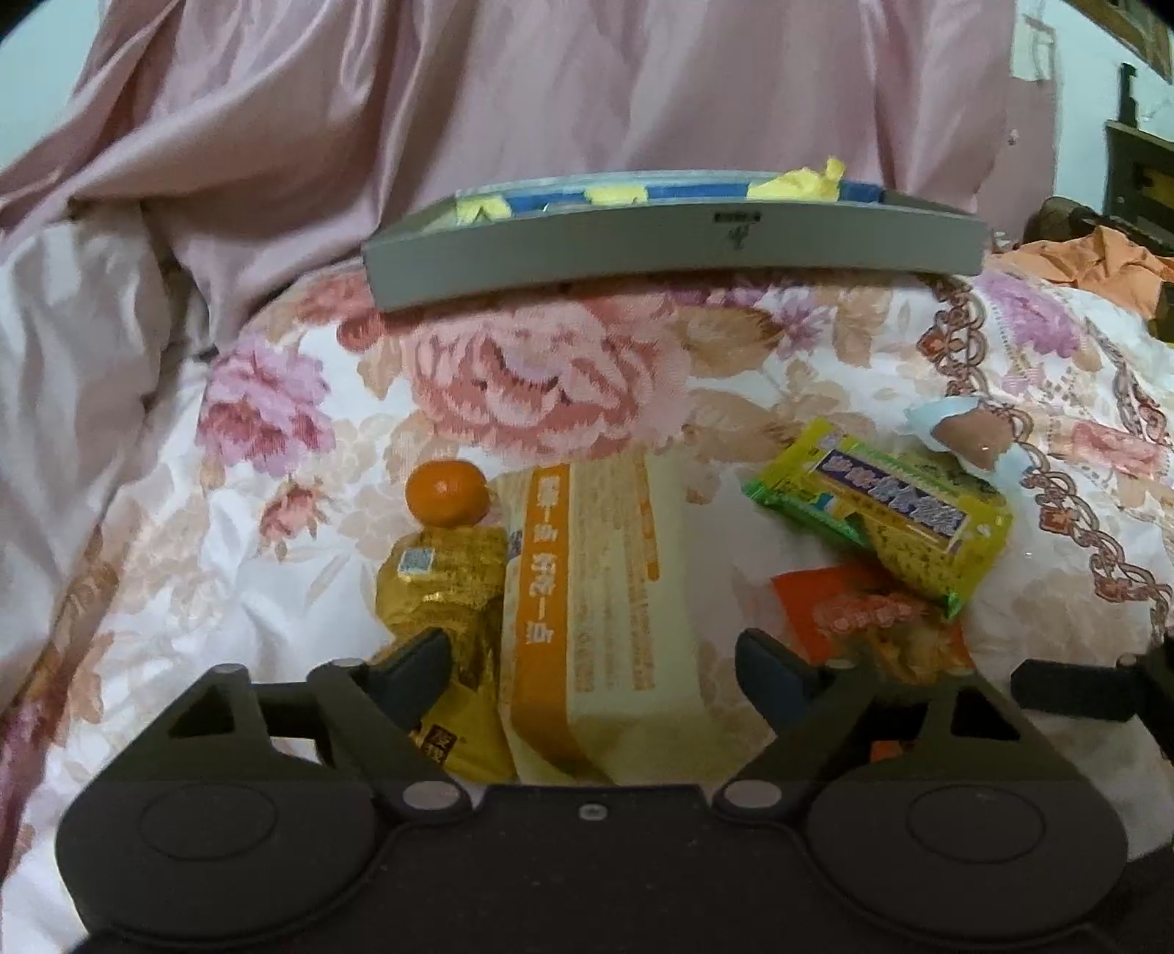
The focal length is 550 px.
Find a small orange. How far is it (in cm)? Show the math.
Location: (447, 494)
Edges: (405, 497), (489, 490)
Size in pixels = sqrt((489 - 405)^2 + (497 - 490)^2) = 84 px
Physical size: about 3.7 cm
Distance = focal length * physical size / size in pixels = 550 * 3.7 / 84 = 24.2 cm
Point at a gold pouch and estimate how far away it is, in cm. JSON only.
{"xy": [444, 595], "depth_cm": 19.5}
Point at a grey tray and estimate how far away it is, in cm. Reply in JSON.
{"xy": [676, 253], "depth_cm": 24.2}
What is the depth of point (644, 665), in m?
0.131
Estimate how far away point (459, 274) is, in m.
0.243
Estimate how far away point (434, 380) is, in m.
0.279
